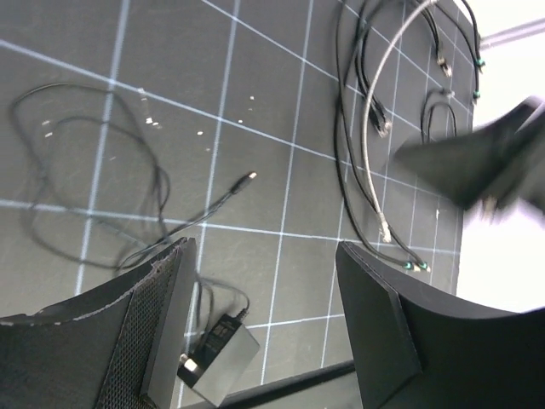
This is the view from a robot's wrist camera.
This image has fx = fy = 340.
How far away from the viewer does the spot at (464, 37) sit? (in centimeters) 73.2 cm
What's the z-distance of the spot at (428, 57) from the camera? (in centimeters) 62.6 cm
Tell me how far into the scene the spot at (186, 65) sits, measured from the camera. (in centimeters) 31.4 cm
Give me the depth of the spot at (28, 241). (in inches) 9.4 in
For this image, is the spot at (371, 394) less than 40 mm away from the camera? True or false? False
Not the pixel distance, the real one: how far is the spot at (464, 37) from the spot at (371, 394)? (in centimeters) 86.0 cm
